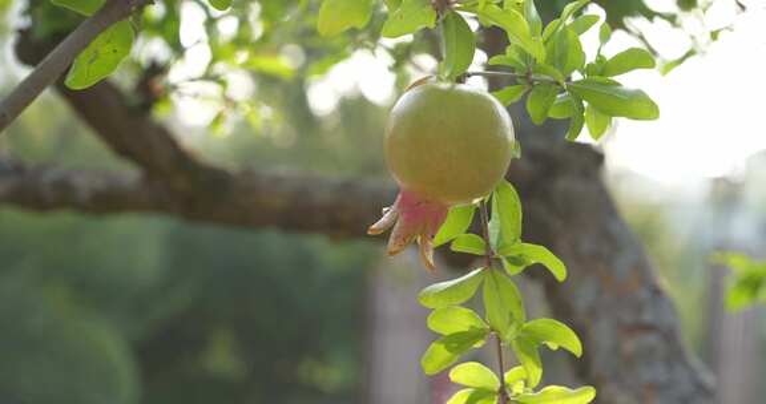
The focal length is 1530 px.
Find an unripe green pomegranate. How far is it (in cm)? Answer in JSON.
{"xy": [442, 158], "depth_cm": 66.3}
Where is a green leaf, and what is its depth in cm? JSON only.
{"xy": [616, 99], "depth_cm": 72.1}
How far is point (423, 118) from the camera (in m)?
0.664
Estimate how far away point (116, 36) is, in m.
0.735
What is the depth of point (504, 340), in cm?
74.9
